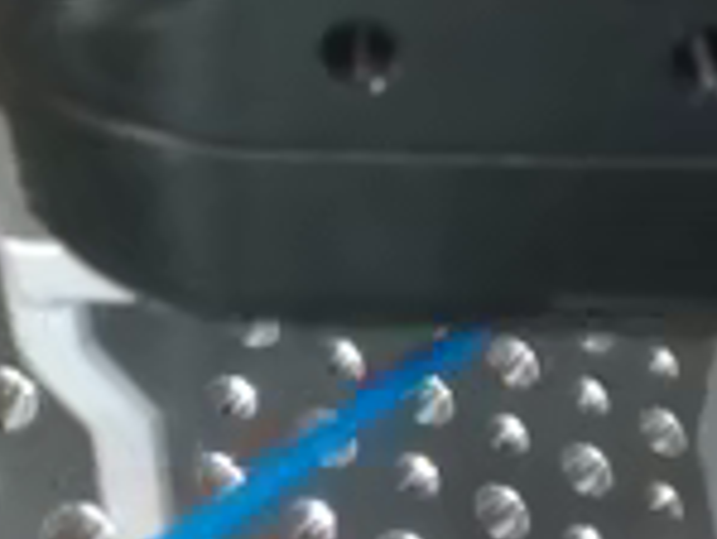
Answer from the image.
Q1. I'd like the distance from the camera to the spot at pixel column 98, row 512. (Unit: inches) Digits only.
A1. 6.8

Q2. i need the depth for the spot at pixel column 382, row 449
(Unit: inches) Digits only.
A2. 7.8

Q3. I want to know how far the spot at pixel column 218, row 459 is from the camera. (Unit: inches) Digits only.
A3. 7.3

